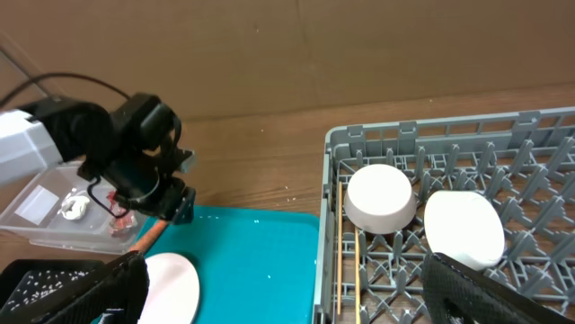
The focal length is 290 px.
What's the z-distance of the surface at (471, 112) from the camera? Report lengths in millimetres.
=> 637 mm
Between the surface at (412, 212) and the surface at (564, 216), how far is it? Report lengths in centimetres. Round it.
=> 22 cm
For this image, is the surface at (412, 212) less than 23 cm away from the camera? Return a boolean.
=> false
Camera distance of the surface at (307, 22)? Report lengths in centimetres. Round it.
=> 61 cm
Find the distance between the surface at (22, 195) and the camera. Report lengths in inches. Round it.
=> 27 in
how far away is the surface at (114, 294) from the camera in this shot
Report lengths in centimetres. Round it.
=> 8 cm
